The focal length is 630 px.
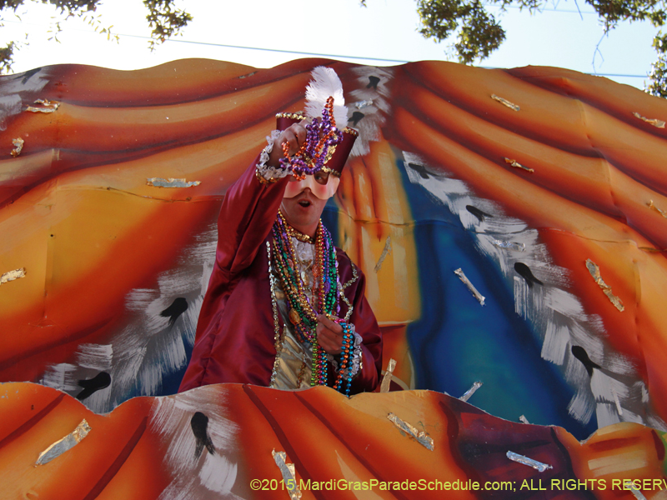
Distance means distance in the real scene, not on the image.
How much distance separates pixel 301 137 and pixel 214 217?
1.15 metres

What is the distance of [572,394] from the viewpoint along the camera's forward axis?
305 cm

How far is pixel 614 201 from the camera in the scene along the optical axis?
3.34m

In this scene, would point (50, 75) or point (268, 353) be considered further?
point (50, 75)

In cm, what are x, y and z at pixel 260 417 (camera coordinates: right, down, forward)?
(-19, 44, 166)

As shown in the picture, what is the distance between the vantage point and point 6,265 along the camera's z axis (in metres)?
2.62

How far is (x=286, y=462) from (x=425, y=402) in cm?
43

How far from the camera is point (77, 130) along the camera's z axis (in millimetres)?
2912

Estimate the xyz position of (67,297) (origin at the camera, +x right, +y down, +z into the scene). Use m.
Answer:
(-1.14, 0.21, 2.71)

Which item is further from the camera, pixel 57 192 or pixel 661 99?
pixel 661 99

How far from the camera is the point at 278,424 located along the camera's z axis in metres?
1.67

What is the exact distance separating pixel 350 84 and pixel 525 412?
1.90m

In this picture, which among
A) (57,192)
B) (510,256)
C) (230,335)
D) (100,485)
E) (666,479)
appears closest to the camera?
(100,485)

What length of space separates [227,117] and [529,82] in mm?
1704

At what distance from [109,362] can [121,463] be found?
1285 millimetres

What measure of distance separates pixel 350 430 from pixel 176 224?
1.62 meters

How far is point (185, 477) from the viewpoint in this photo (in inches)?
60.8

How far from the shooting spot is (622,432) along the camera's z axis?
189cm

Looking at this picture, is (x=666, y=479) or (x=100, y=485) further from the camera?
(x=666, y=479)

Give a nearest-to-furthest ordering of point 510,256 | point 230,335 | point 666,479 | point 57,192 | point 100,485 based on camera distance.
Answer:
point 100,485
point 666,479
point 230,335
point 57,192
point 510,256

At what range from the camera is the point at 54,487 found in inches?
57.7

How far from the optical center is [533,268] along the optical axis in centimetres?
326

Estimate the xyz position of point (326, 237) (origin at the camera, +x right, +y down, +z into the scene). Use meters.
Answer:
(-0.03, -0.05, 2.62)
